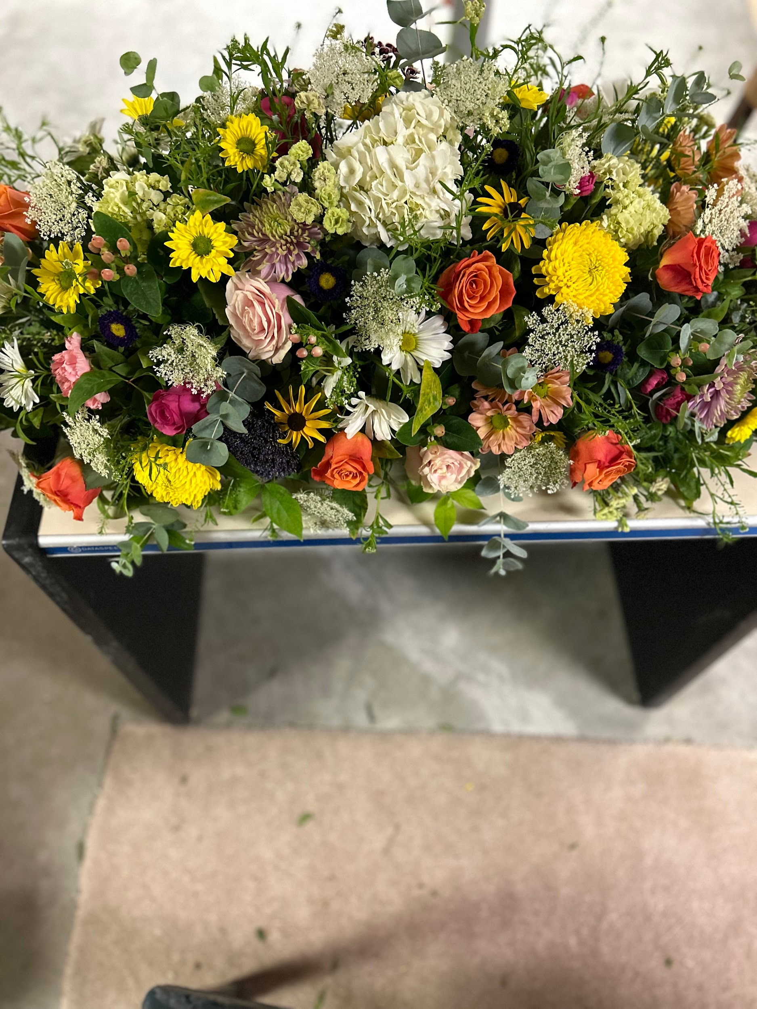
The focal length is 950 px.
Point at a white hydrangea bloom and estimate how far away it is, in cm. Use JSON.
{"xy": [401, 170], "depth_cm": 72.3}
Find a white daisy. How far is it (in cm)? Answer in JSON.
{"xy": [418, 345], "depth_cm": 76.7}
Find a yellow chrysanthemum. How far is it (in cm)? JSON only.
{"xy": [582, 267], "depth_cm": 74.4}
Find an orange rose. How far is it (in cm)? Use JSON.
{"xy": [477, 289], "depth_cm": 73.4}
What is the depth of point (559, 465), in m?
0.838
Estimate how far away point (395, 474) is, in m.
0.934
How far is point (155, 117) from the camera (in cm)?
78.0
